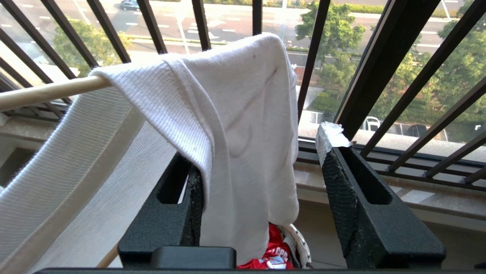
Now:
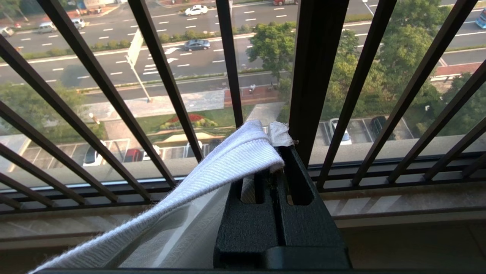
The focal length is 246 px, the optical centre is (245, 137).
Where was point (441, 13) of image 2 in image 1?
out of view
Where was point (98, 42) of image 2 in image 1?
out of view
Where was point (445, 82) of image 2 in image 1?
out of view
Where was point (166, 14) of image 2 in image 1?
out of view
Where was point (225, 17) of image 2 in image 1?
out of view
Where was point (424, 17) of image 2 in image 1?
out of view
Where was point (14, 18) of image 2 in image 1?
out of view
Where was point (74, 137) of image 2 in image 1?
hidden
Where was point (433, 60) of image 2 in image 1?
out of view
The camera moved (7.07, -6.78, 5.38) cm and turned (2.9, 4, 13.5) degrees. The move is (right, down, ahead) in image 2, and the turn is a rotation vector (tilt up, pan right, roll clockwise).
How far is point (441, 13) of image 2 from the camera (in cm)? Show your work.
Match in image 1: out of view, so can't triangulate
Depth ~ 41.4 cm
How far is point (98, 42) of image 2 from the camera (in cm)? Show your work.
Match in image 1: out of view, so can't triangulate
Depth ~ 45.9 cm
